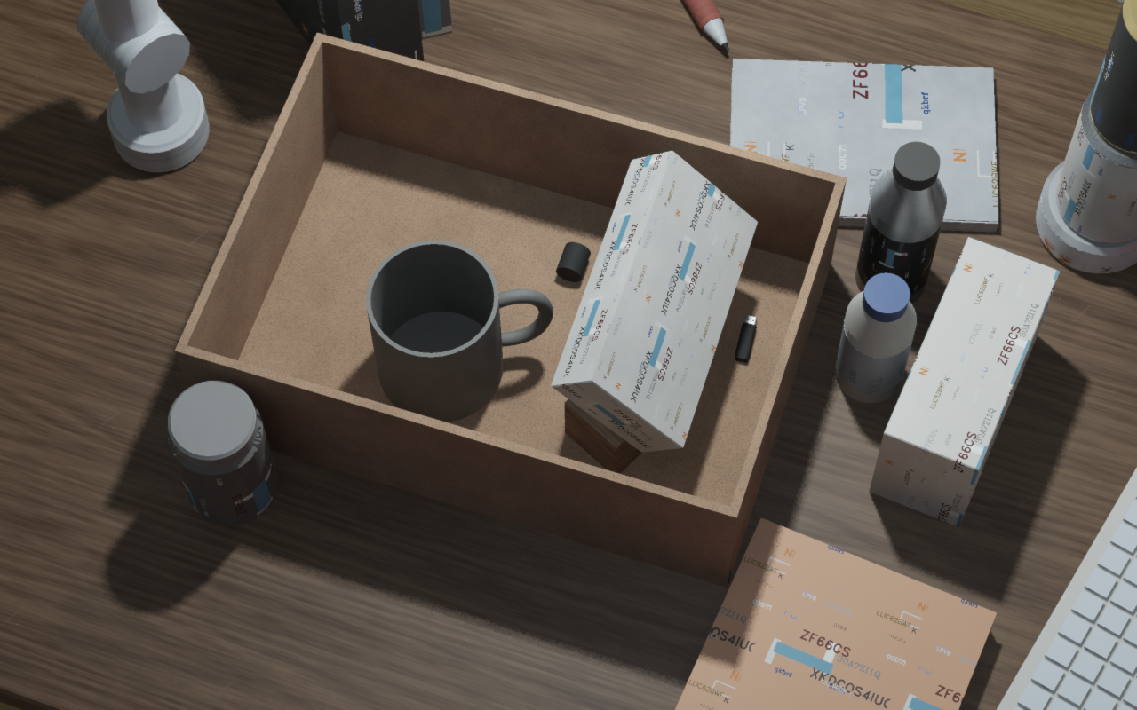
- range the plug seen at (746, 339) to the box seen at (655, 303) (metres): 0.13
- depth to the box seen at (655, 303) (metres): 1.62
- the bottle seen at (903, 219) distance from viewpoint (metres): 1.65
- the point at (469, 175) z-depth (metres): 1.80
- distance from the point at (774, 655) to the book seen at (872, 125) (metres): 0.42
- real distance the point at (469, 175) to the bottle seen at (903, 219) (metres): 0.33
- d(the point at (1079, 124), the point at (760, 422)) (metres): 0.31
